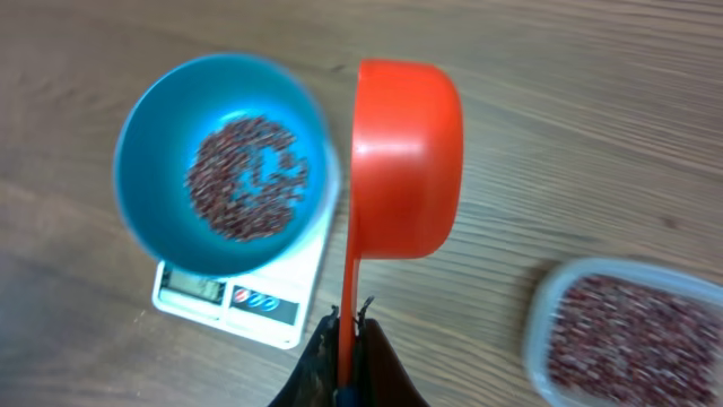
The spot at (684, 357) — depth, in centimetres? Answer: 28.7
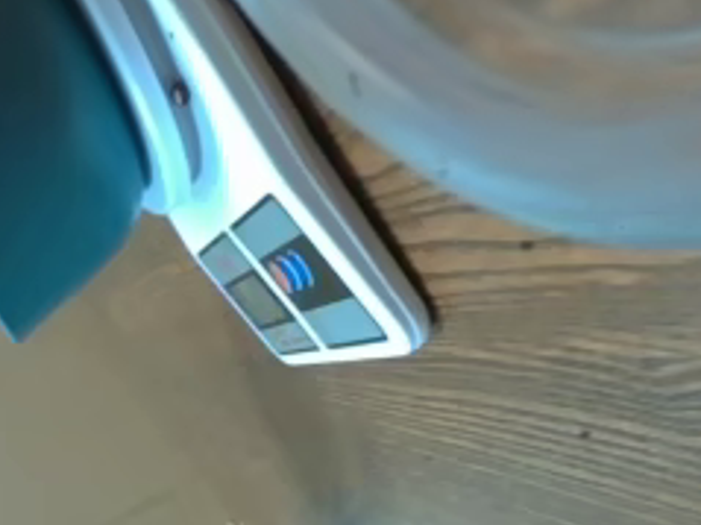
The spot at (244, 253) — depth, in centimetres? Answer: 34.3
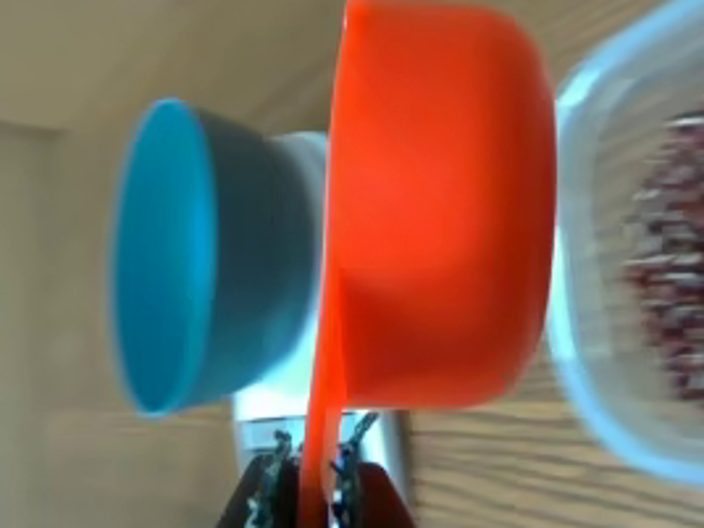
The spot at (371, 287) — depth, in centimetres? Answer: 9.1
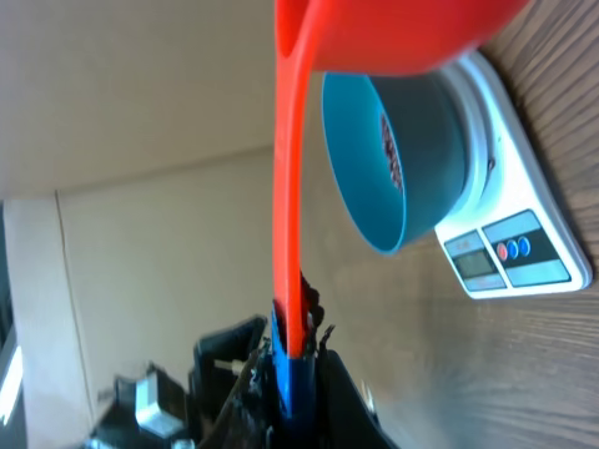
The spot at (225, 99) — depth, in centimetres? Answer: 80.6
